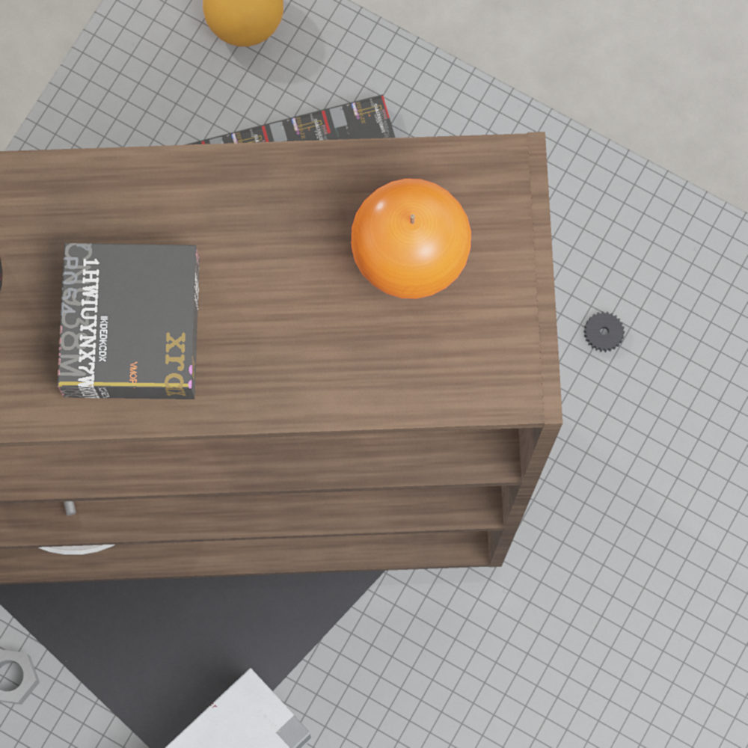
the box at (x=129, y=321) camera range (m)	1.18
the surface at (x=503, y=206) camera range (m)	1.23
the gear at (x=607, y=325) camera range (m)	1.76
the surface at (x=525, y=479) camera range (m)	1.36
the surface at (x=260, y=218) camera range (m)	1.23
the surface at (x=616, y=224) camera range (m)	1.78
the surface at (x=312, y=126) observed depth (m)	1.78
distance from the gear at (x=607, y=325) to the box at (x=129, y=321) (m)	0.66
